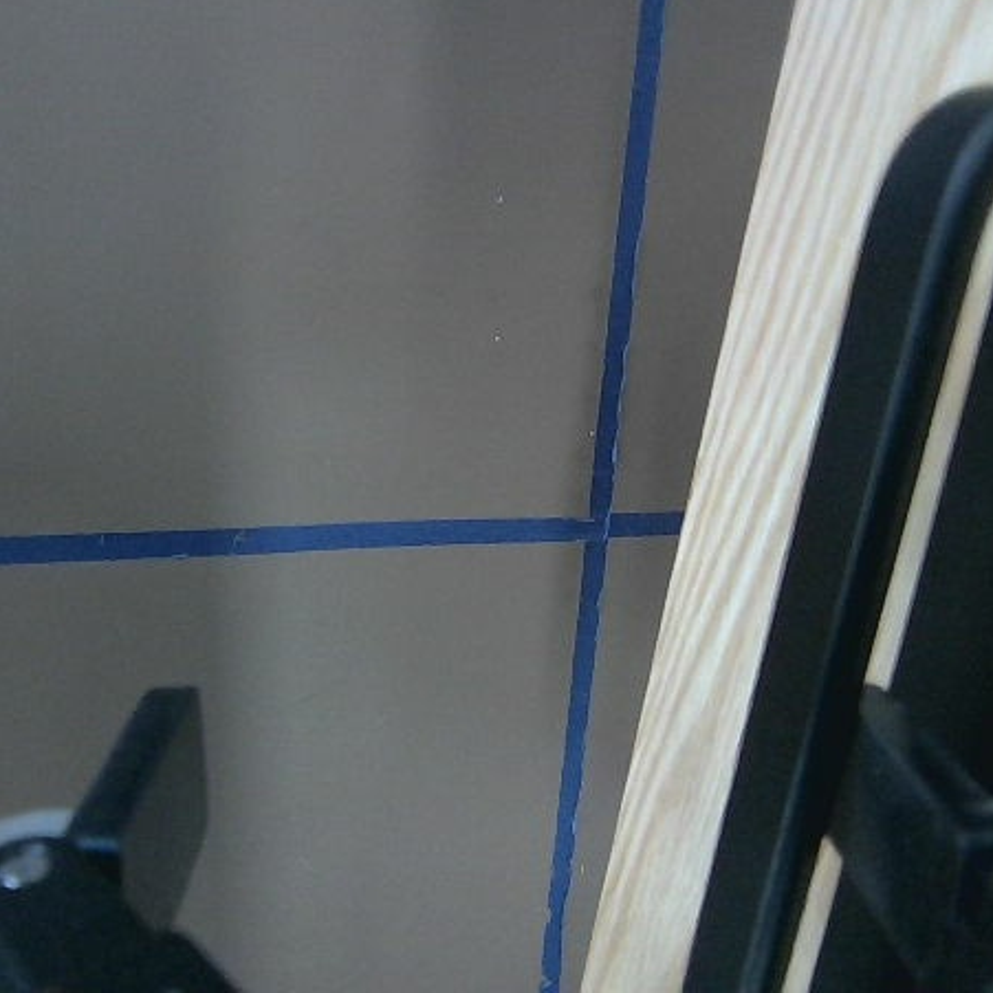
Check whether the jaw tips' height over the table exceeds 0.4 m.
no
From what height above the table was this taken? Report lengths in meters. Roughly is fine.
about 0.35 m
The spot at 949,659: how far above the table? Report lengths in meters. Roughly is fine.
about 0.25 m
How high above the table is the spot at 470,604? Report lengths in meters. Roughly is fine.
about 0.00 m
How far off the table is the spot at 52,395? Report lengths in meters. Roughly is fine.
about 0.00 m
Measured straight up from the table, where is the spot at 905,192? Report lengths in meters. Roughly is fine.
about 0.25 m
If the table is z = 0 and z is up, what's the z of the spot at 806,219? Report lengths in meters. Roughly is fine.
about 0.19 m
